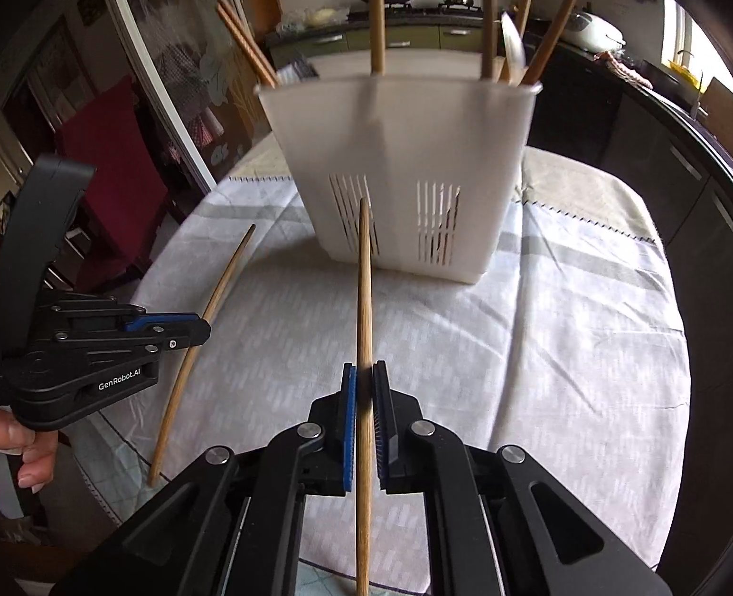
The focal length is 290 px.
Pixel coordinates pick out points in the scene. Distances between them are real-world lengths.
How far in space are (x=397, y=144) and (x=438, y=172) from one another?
2.6 cm

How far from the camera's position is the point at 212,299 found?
0.799 ft

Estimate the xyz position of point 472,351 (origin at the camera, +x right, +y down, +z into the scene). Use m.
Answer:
(0.075, 0.037, 0.195)

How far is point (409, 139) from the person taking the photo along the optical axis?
127 mm

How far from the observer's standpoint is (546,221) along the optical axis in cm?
24.6

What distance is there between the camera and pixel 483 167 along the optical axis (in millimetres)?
128

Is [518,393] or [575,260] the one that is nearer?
[518,393]

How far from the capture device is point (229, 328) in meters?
0.234

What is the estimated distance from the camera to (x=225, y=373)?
21.2 centimetres

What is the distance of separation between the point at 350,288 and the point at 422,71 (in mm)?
171

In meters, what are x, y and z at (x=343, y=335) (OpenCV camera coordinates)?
(-0.017, 0.028, 0.216)

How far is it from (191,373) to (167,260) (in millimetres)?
166

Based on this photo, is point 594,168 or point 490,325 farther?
point 594,168

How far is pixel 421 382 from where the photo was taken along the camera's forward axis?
0.623 ft

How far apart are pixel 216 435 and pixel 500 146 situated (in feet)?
0.855

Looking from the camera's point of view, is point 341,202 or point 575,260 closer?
point 341,202

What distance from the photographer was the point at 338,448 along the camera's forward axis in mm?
76
